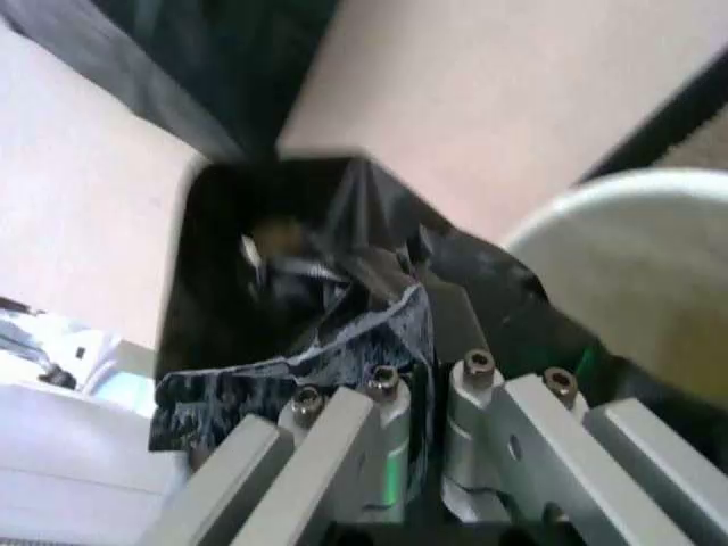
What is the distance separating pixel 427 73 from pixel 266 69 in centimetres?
16.6

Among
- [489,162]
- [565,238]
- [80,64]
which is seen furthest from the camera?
[489,162]

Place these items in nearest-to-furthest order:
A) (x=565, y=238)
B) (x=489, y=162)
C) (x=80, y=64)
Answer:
(x=565, y=238), (x=80, y=64), (x=489, y=162)

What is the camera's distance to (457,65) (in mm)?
376

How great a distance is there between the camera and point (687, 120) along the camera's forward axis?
1.374 feet

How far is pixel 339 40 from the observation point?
0.362 m

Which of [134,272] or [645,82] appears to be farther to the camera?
[134,272]

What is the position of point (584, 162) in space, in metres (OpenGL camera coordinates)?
(0.276, 0.107, -0.450)

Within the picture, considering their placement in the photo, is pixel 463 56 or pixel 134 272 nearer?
pixel 463 56

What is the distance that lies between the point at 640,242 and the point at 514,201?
266 millimetres

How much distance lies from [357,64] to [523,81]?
0.579 feet

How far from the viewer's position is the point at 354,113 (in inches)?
16.01

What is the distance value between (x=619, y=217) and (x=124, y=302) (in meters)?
0.644

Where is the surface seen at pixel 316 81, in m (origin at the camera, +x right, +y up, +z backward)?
(-0.046, 0.155, -0.386)

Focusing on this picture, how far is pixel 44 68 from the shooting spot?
14.34 inches

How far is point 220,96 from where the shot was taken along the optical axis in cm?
32.9

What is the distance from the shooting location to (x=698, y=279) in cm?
21.9

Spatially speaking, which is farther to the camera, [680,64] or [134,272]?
[134,272]

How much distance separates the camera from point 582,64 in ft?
1.237

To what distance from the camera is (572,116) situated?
1.354 feet

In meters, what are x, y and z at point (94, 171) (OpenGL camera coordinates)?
(-0.318, 0.096, -0.437)

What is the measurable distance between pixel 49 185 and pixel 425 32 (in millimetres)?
465

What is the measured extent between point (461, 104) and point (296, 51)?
0.623 feet
